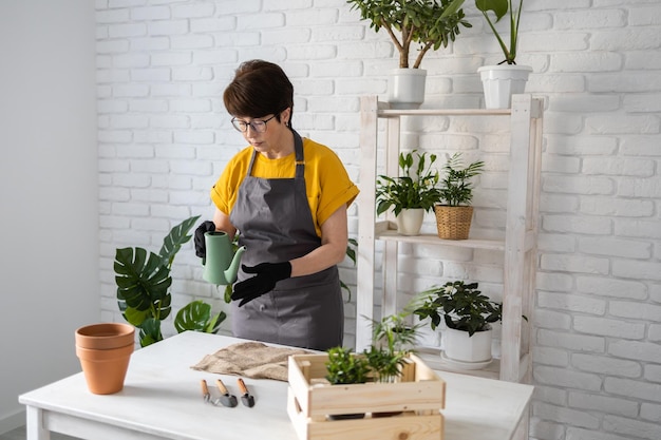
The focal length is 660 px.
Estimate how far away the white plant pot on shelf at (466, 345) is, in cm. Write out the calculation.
Endpoints: (441, 345), (491, 345)
Actual size ≈ 19.5 cm
Apparent size = 491 - 441 = 50 px
Distance from the camera = focal length × actual size / apparent size = 660 × 19.5 / 50 = 257.4 cm
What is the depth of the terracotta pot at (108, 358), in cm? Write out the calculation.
Endpoints: (105, 322), (105, 394)
Actual size ≈ 16.8 cm
Apparent size = 394 - 322 = 72 px
Distance from the camera = focal length × actual size / apparent size = 660 × 16.8 / 72 = 154.0 cm
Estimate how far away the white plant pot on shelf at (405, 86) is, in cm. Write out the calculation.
Endpoints: (407, 68), (407, 108)
Actual size ≈ 16.6 cm
Apparent size = 108 - 68 = 40 px
Distance from the camera = focal length × actual size / apparent size = 660 × 16.6 / 40 = 273.9 cm
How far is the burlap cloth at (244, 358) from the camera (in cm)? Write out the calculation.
Endpoints: (192, 367), (310, 352)
Actual size ≈ 31.9 cm
Apparent size = √((310 - 192)² + (367 - 352)²) = 119 px
Distance from the camera = focal length × actual size / apparent size = 660 × 31.9 / 119 = 176.9 cm
